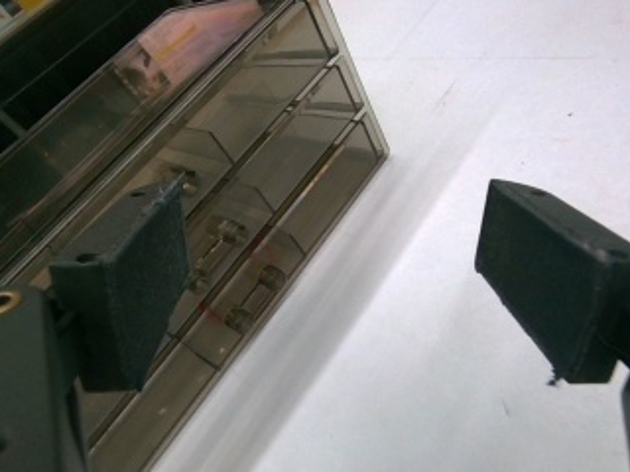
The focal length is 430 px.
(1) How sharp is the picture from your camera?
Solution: Slightly soft and grainy
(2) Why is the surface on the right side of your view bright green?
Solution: It isn't green; the surface on the right is white.
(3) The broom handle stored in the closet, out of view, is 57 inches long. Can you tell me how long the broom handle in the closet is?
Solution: The broom handle in the closet is 57 inches long.
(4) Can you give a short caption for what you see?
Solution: Open gripper near a translucent drawer organizer
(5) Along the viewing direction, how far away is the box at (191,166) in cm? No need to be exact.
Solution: 17
